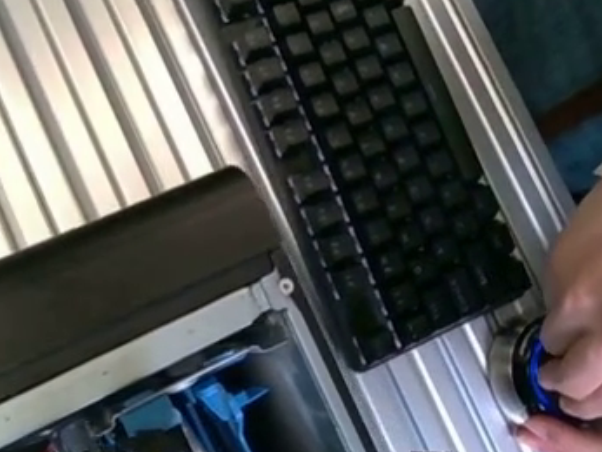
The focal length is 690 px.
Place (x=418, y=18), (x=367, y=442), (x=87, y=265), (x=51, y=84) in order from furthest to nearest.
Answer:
(x=418, y=18)
(x=51, y=84)
(x=367, y=442)
(x=87, y=265)

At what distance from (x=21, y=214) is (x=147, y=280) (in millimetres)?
187

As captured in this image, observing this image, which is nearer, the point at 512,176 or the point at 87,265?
the point at 87,265

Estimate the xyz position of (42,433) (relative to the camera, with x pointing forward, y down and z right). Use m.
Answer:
(0.213, 0.067, -0.083)

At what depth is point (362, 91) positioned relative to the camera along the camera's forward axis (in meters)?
0.410

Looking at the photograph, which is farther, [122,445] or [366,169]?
[366,169]

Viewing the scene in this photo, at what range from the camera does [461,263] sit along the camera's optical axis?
1.359 feet

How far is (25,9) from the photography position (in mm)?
372

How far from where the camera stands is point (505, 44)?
51.7 centimetres

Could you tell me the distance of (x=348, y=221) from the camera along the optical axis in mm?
392

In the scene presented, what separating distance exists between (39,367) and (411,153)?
0.274m

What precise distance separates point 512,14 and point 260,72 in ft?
0.747

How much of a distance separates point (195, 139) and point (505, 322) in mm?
224

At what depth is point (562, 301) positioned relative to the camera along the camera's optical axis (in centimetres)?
37.5

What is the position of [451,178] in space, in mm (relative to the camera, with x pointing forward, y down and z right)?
(421, -29, 88)

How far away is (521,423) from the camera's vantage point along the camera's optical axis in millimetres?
437

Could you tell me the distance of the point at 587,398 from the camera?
385 millimetres

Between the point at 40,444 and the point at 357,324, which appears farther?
the point at 357,324

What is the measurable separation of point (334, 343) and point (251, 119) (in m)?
0.137

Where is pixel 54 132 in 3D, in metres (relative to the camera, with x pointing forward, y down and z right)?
(0.367, -0.052, -0.137)

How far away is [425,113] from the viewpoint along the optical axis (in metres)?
0.420

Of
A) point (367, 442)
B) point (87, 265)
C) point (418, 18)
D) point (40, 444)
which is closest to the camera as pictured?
point (87, 265)

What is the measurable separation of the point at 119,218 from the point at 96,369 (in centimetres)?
4.6
